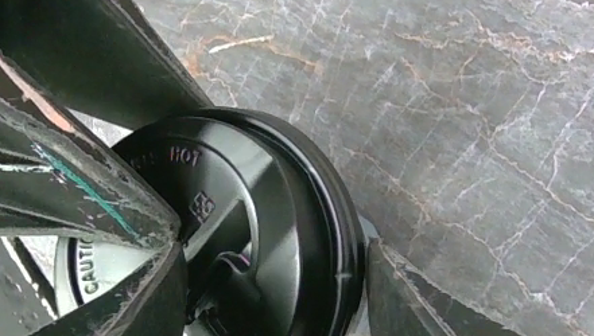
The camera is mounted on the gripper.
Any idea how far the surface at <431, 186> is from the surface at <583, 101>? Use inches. 2.4 in
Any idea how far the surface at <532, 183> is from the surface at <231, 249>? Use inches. 4.9 in
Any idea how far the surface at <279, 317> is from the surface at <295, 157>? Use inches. 1.5 in
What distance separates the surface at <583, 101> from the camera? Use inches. 8.4 in
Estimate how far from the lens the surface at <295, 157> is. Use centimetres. 14.2 cm
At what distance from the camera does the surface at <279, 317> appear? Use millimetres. 133 mm
